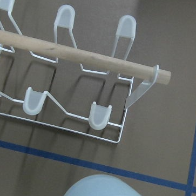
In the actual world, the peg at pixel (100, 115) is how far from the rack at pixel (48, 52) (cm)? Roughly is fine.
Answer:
8
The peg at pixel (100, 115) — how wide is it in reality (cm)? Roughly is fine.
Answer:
2
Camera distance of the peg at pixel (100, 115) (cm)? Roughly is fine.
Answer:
25
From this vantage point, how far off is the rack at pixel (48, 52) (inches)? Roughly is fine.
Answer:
10
